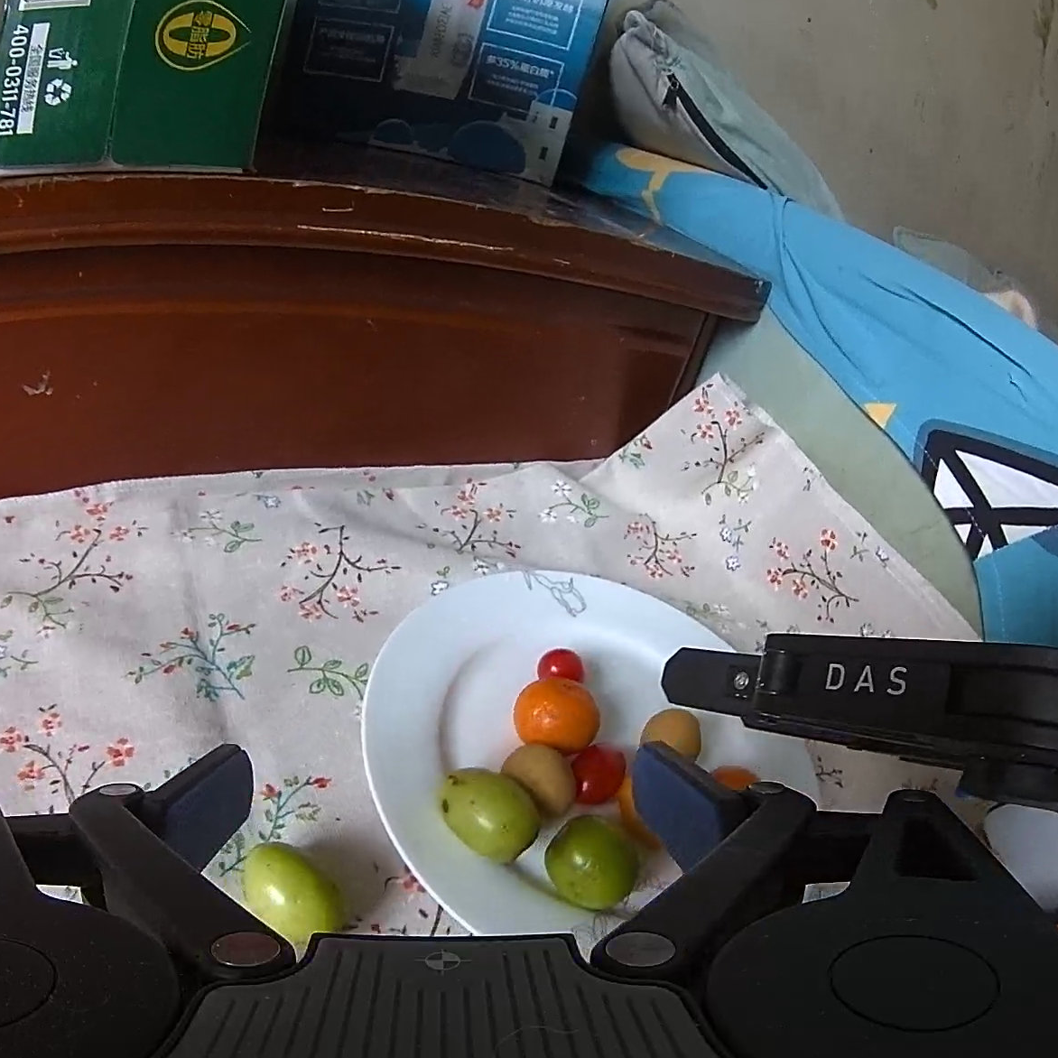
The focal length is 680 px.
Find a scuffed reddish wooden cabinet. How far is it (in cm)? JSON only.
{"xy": [300, 365], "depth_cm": 30.7}
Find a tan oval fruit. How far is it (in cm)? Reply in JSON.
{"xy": [539, 777], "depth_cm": 22.5}
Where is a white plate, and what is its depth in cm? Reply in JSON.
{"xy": [417, 690], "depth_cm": 26.3}
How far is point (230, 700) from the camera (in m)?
0.251
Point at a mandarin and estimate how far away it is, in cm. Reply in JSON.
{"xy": [557, 714], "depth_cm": 24.7}
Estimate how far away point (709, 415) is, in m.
0.361
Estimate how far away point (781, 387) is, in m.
0.361
